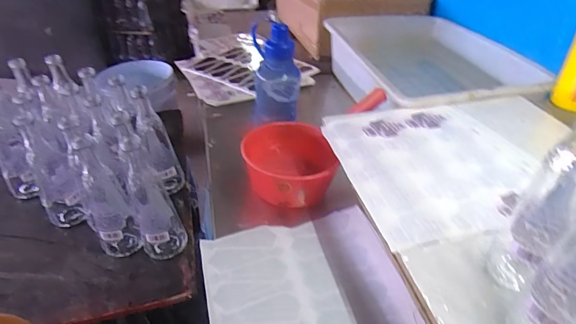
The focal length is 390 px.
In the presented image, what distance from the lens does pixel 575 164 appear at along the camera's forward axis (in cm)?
33.9

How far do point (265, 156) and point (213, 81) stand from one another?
358 millimetres

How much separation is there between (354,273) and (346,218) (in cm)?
9.7

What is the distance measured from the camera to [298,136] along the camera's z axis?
73.6 cm

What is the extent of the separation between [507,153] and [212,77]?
72.0 centimetres

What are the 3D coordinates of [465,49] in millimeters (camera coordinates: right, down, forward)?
(497, -314, 1102)

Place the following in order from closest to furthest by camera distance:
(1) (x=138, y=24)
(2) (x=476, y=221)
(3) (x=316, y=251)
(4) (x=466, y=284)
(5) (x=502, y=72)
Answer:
1. (4) (x=466, y=284)
2. (2) (x=476, y=221)
3. (3) (x=316, y=251)
4. (5) (x=502, y=72)
5. (1) (x=138, y=24)

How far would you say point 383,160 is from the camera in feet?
1.948

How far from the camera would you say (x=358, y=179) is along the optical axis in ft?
1.854

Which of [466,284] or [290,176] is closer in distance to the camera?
[466,284]

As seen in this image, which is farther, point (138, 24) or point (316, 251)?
point (138, 24)

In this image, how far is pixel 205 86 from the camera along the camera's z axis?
39.76 inches

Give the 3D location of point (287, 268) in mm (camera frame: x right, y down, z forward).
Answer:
(0, 153, 563)

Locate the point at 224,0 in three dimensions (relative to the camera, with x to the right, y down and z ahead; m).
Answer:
(-0.335, -0.856, 2.086)

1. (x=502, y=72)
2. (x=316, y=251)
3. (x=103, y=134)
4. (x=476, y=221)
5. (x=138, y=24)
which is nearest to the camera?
(x=476, y=221)

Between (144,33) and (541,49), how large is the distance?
1976mm

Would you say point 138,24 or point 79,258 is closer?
point 79,258

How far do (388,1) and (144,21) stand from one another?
61.19 inches

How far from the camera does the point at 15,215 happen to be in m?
0.744

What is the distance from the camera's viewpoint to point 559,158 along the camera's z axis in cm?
34.9

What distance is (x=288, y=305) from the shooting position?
0.511 meters

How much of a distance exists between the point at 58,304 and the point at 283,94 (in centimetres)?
57.1

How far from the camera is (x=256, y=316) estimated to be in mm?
498
